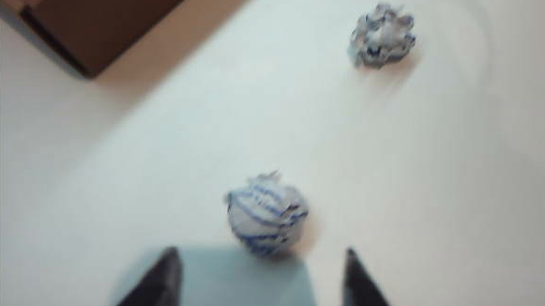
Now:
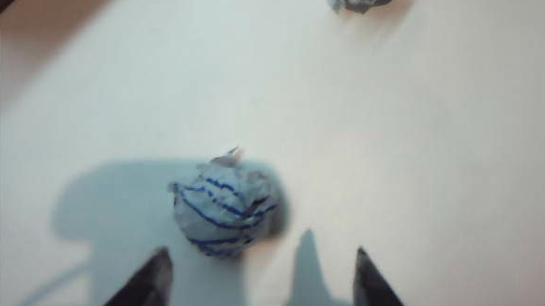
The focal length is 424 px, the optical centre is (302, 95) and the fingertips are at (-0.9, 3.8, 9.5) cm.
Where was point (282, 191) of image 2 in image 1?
[312, 209]
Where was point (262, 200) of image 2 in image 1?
[296, 206]
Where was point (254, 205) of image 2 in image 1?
[290, 209]
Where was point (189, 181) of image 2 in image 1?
[241, 190]
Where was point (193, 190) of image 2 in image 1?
[244, 195]
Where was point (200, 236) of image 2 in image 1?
[247, 232]
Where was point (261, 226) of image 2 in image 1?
[295, 229]
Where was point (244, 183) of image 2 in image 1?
[282, 191]
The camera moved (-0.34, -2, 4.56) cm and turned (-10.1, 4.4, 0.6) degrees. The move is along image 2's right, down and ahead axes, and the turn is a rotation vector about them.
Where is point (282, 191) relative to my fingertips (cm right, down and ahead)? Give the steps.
In image 1: (312, 209)
Lens distortion: small
Corrected for the turn = (312, 209) rotated by (10.1, -4.4, -0.6) degrees = (280, 132)
Disparity in y = 132 - 191 = -59 px
Pixels from centre = 132 - 95 = 37 px
Depth = (focal length · move down - pixels from centre · move ahead) / disparity = (424 · (-2) - 37 · 4.56) / (-59) = (-848 - 168.72) / (-59) = -1016.72 / (-59) = 17.2 cm
Right of the camera = (x - centre x) · depth / focal length = (282 - 302) · 17.2 / 424 = -0.8 cm
Down from the camera = (y - centre y) · depth / focal length = (191 - 95) · 17.2 / 424 = 3.9 cm
From the fingertips = (right, down, depth) - fingertips = (-0.8, 3.9, 17.2) - (-0.9, 3.8, 9.5) = (0.1, 0.1, 7.7) cm
Would the fingertips close on that exact spot? no
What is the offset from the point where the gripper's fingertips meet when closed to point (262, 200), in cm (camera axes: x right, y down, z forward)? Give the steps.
In image 1: (296, 206)
Lens distortion: small
Corrected for the turn = (296, 206) rotated by (10.1, -4.4, -0.6) degrees = (265, 129)
Disparity in y = 129 - 200 = -71 px
Pixels from centre = 129 - 95 = 34 px
Depth = (focal length · move down - pixels from centre · move ahead) / disparity = (424 · (-2) - 34 · 4.56) / (-71) = (-848 - 155.04) / (-71) = -1003.04 / (-71) = 14.1 cm
Right of the camera = (x - centre x) · depth / focal length = (262 - 302) · 14.1 / 424 = -1.3 cm
Down from the camera = (y - centre y) · depth / focal length = (200 - 95) · 14.1 / 424 = 3.5 cm
From the fingertips = (right, down, depth) - fingertips = (-1.3, 3.5, 14.1) - (-0.9, 3.8, 9.5) = (-0.4, -0.3, 4.6) cm
Would the fingertips close on that exact spot? no
